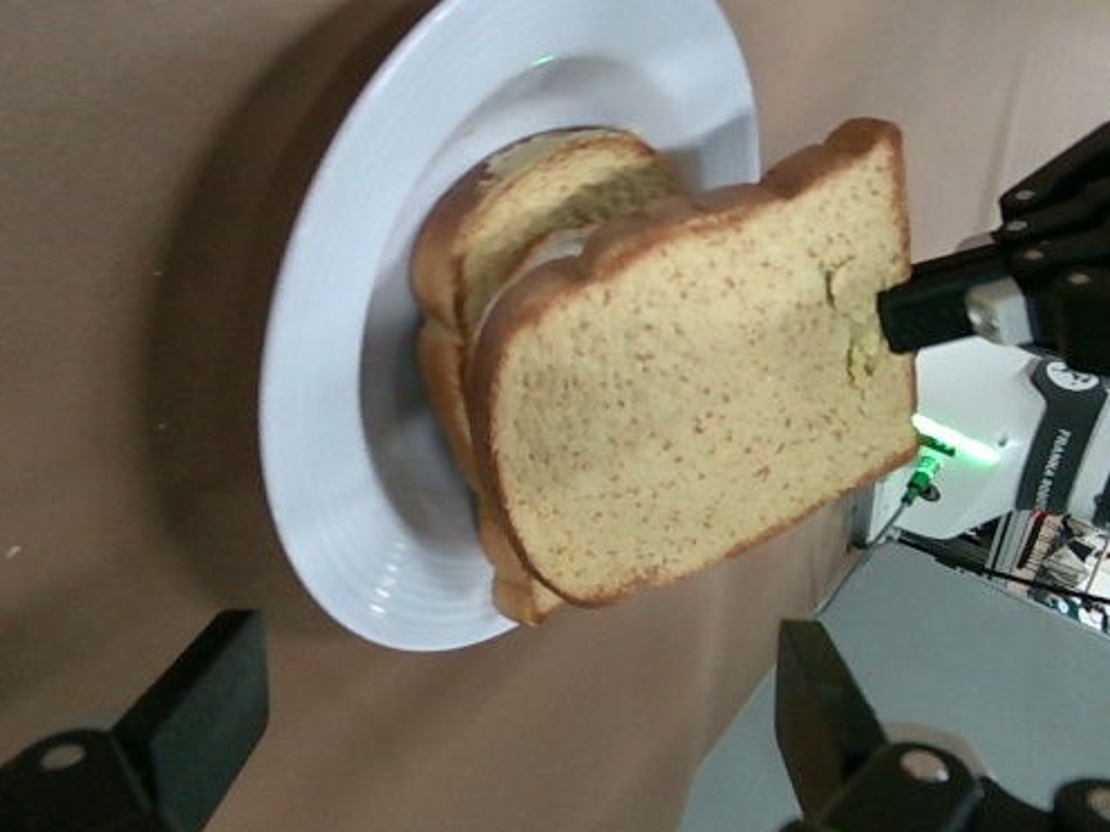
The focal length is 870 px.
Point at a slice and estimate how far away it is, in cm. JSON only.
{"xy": [688, 383], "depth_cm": 26.2}
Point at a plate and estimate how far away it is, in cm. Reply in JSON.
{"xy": [582, 27], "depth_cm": 23.2}
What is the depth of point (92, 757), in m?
0.10
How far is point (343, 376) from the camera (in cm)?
20.4
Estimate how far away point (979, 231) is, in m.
0.80
